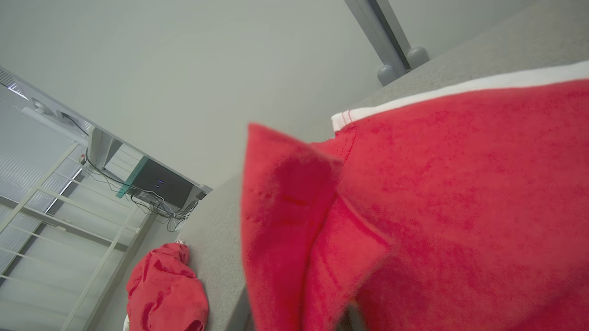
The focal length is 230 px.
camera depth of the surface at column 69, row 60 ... 0.689 meters
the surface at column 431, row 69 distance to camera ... 0.241 meters
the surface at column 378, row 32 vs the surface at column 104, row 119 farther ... the surface at column 104, row 119
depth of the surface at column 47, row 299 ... 2.027 meters
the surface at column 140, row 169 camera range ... 1.796 meters
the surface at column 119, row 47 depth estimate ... 0.628 meters
